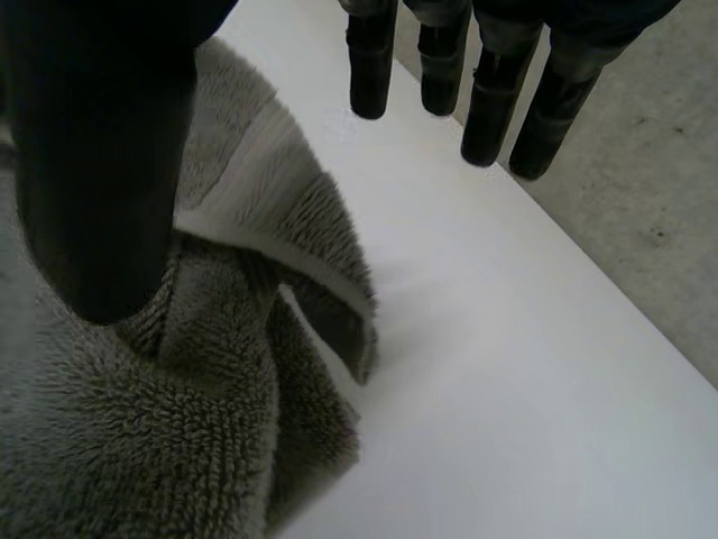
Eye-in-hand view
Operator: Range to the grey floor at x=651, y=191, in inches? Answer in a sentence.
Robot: The grey floor at x=651, y=191 sits 20.4 in from the camera.
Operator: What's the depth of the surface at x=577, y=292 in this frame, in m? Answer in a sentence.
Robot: Looking through the camera, the surface at x=577, y=292 is about 0.494 m away.
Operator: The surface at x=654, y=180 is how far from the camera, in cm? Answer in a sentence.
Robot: The range from the camera to the surface at x=654, y=180 is 51.5 cm.
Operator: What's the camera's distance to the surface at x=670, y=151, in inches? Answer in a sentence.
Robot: The surface at x=670, y=151 lies at roughly 19.7 in from the camera.
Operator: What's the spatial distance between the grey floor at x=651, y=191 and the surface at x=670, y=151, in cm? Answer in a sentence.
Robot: The Euclidean distance from the grey floor at x=651, y=191 to the surface at x=670, y=151 measures 4.8 cm.
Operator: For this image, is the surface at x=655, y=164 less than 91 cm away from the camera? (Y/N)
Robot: Y.
